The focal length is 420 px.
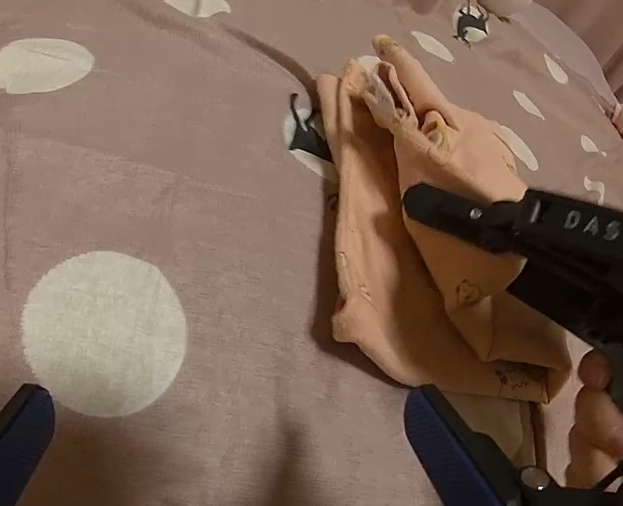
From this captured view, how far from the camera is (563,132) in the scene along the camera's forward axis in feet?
1.87

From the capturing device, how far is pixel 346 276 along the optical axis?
0.616 feet

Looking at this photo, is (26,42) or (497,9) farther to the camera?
(497,9)

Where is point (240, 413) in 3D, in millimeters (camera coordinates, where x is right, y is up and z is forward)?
(-25, -60, 148)

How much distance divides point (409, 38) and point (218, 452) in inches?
19.51

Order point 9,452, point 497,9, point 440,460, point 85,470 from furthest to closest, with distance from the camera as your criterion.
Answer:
point 497,9 > point 85,470 > point 440,460 > point 9,452

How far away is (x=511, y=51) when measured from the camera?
58.8cm

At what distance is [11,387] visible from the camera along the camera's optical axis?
0.11m

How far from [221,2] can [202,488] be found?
0.35 metres

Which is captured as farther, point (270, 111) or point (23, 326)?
point (270, 111)

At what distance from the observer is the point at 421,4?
0.55 meters

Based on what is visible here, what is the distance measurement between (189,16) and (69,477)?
0.31 m

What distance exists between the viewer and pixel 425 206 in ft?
0.61

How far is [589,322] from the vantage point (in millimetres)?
166

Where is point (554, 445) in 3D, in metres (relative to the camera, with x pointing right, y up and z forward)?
(0.160, -0.116, 0.213)

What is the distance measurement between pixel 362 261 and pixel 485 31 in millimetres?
587

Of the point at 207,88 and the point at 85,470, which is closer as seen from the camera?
the point at 85,470

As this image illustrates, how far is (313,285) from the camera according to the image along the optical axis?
19.3cm

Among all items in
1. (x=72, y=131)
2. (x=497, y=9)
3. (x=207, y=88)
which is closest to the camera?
(x=72, y=131)

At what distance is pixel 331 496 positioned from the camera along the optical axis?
146 mm

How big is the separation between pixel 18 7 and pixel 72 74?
0.11 metres

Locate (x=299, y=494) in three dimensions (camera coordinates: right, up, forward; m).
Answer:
(-0.001, -0.091, 0.141)

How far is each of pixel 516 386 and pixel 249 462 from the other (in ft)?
0.49
